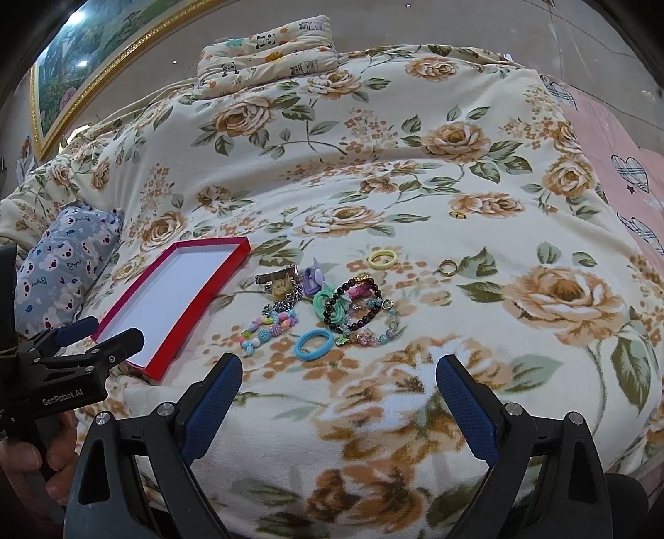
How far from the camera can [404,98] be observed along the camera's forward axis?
509mm

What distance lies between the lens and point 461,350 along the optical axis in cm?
18.7

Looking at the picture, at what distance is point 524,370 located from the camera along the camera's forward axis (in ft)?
0.507

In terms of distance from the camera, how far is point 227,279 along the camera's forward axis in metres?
0.362

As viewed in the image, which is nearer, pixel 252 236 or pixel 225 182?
pixel 252 236

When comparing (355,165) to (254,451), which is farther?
(355,165)

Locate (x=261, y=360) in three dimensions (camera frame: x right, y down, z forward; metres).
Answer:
(-0.072, 0.073, 0.231)

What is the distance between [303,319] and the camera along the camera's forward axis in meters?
0.269

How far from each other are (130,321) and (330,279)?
1.112 feet

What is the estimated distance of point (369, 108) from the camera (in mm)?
528

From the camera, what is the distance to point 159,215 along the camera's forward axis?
1.909 ft

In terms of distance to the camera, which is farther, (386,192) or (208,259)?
(386,192)

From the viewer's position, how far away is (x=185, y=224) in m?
0.585

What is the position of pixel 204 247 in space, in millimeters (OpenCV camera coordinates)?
(-254, -73, 445)

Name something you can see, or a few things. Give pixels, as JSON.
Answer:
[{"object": "blue ring", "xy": [314, 344]}, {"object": "dark bead bracelet", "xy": [352, 298]}, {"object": "framed painting", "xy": [83, 70]}, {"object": "yellow ring", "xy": [382, 259]}, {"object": "gold ring", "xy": [447, 267]}]

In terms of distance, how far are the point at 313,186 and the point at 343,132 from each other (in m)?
0.163

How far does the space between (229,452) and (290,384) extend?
0.250ft

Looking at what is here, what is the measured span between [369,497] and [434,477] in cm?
4.2
